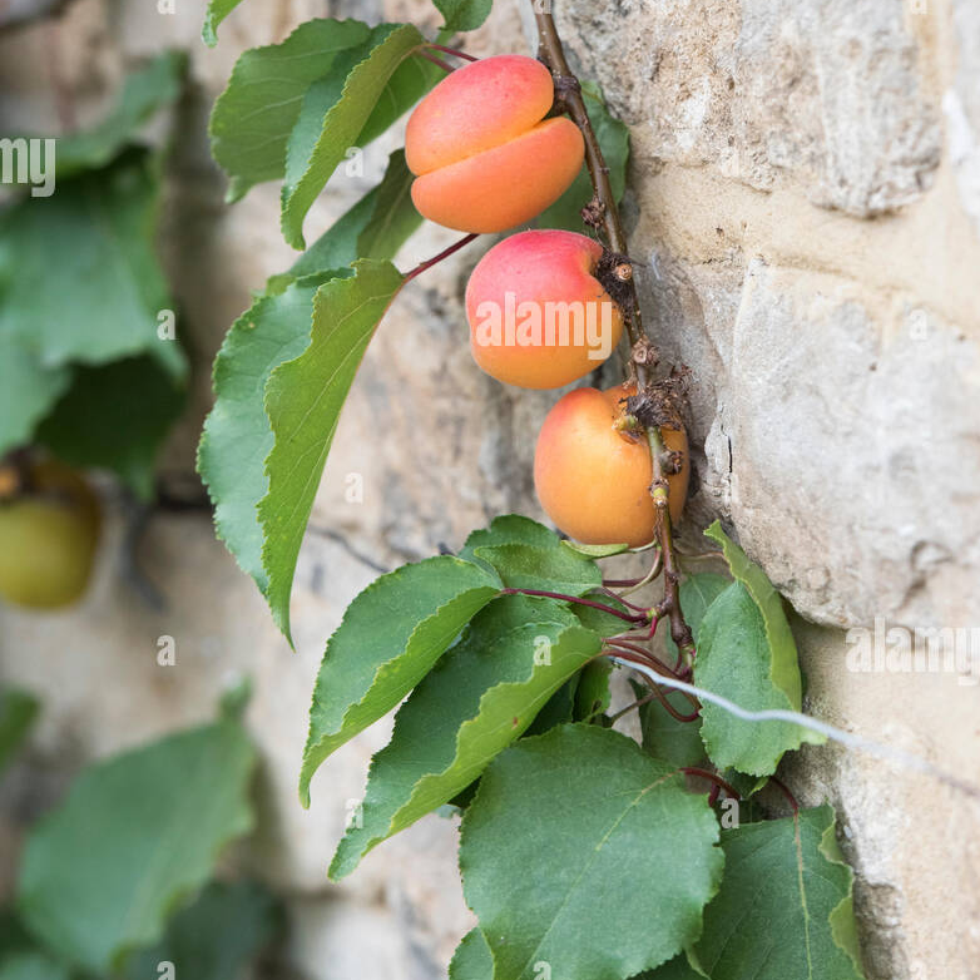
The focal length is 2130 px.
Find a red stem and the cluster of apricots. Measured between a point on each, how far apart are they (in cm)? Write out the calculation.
Red stem: pixel (572, 599), depth ≈ 51.5 cm
Cluster of apricots: pixel (539, 287), depth ≈ 50.4 cm
Offset in the image plane ≈ 7.5 cm
Depth offset = 51.5 - 50.4 = 1.1 cm
Distance = √(offset in the image plane² + depth offset²) = √(7.5² + 1.1²) = 7.6 cm
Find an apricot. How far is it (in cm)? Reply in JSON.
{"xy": [491, 147], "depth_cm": 50.6}
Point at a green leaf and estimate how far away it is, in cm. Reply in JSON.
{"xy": [316, 412], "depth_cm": 51.3}
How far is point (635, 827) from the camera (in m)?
0.483
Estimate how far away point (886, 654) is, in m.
0.480
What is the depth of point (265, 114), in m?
0.566
